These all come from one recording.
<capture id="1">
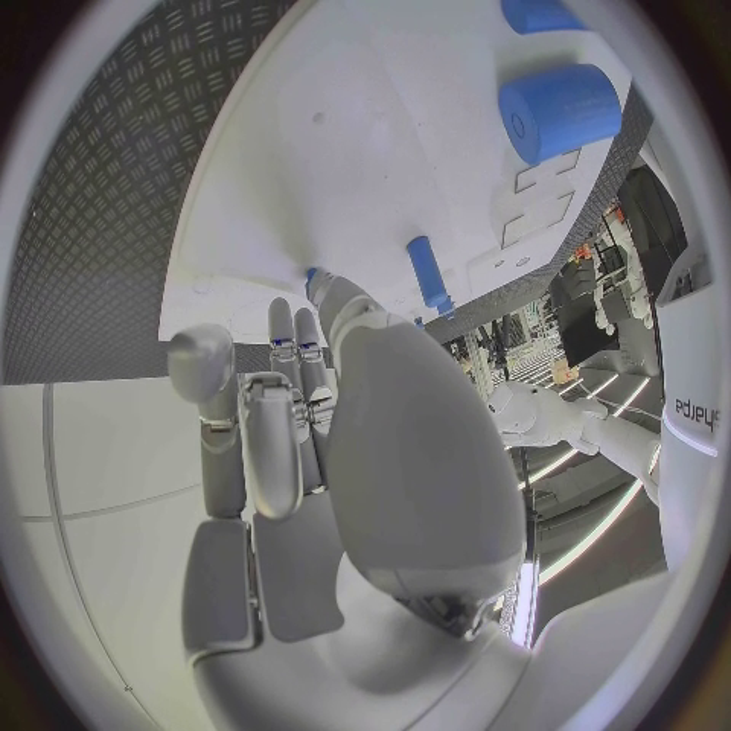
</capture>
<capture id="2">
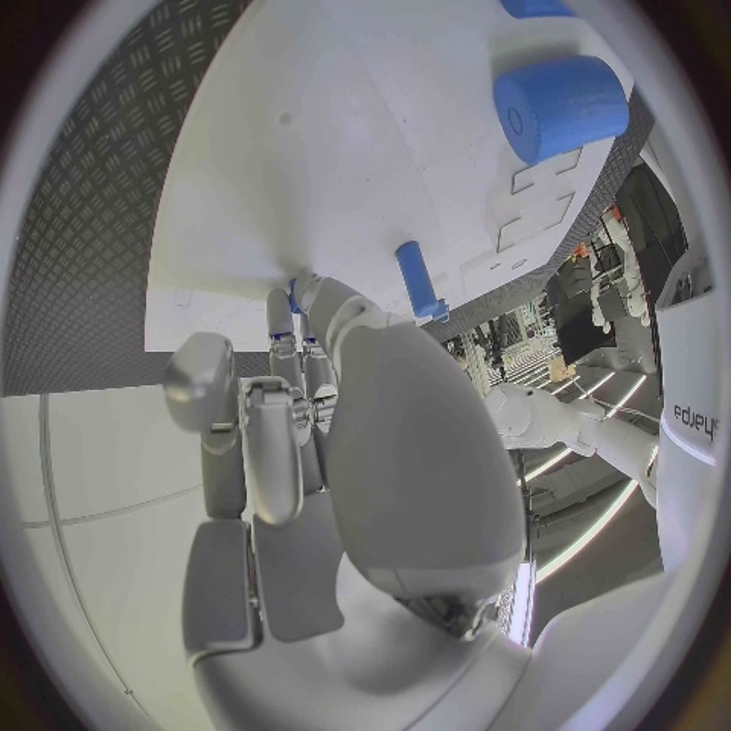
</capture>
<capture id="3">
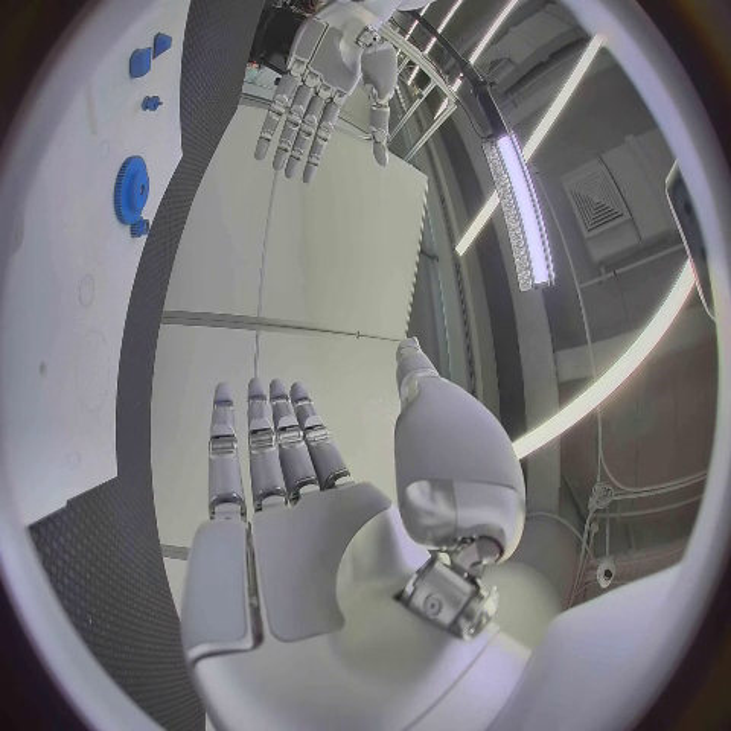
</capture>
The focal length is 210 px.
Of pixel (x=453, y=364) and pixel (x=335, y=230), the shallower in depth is pixel (x=335, y=230).
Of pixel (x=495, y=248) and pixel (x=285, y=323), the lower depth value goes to pixel (x=285, y=323).
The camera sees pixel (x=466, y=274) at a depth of 1893 millimetres.
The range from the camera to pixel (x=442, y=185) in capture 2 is 88 millimetres.
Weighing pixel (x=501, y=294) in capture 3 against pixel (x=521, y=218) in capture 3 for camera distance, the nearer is pixel (x=521, y=218) in capture 3.
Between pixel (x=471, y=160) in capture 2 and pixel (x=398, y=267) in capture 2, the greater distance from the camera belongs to pixel (x=398, y=267) in capture 2.
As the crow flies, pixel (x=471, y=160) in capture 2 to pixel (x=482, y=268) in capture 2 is 154 millimetres.
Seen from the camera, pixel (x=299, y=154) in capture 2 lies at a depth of 58 millimetres.
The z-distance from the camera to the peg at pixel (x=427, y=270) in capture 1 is 126 millimetres.
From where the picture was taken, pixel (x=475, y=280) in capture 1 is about 244 millimetres away.
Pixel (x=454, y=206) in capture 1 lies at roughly 111 millimetres from the camera.
